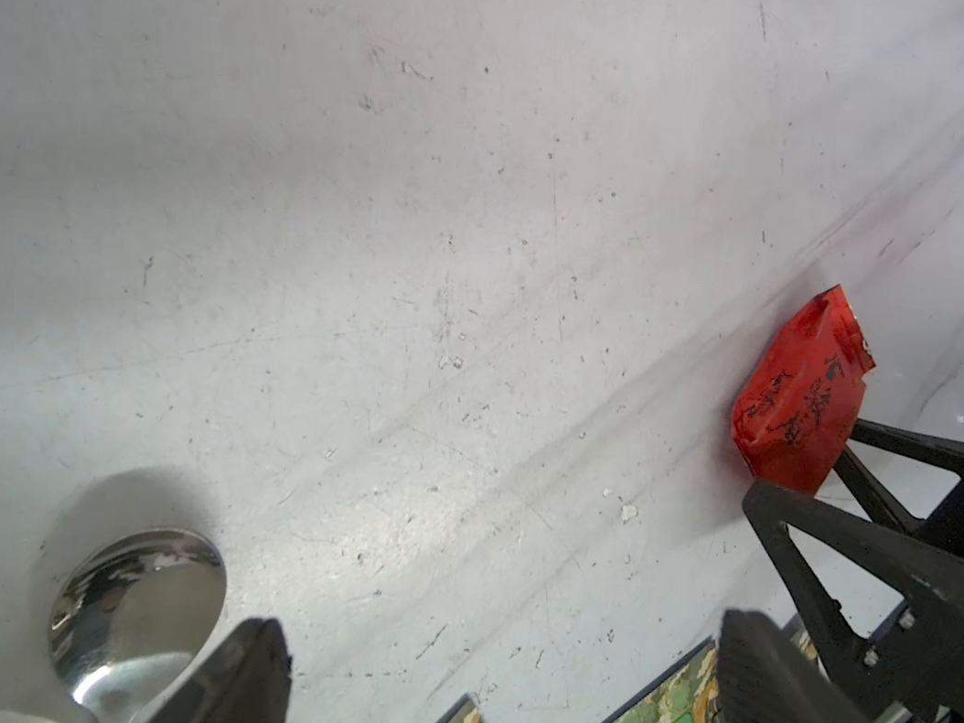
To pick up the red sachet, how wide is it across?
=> 4.7 cm
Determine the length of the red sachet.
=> 8.0 cm
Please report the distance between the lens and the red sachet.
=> 25.8 cm
